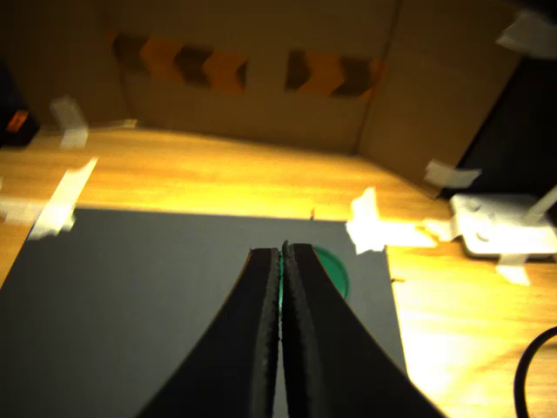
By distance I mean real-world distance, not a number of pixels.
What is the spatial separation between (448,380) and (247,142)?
10.66 inches

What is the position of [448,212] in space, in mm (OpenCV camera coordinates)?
(151, 2, 473)

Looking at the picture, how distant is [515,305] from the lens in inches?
16.72

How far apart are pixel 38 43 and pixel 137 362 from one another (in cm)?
26.0

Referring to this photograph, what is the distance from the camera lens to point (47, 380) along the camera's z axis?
14.39 inches

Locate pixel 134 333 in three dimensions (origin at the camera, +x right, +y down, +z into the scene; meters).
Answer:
(-0.108, 0.092, 0.394)

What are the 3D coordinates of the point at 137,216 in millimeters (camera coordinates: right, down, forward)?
(-119, 5, 443)

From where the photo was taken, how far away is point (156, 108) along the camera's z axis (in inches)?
19.51

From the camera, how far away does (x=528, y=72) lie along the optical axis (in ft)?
1.16

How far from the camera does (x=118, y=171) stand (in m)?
0.47

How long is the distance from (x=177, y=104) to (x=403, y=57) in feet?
0.68

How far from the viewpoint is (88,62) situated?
1.449 feet

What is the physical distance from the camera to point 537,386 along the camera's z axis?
0.39 meters

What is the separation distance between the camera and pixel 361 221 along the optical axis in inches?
18.01

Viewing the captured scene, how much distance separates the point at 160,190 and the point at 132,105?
3.64 inches

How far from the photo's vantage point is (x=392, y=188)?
0.48m

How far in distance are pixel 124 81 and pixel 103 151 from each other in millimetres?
65

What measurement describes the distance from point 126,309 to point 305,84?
9.15 inches
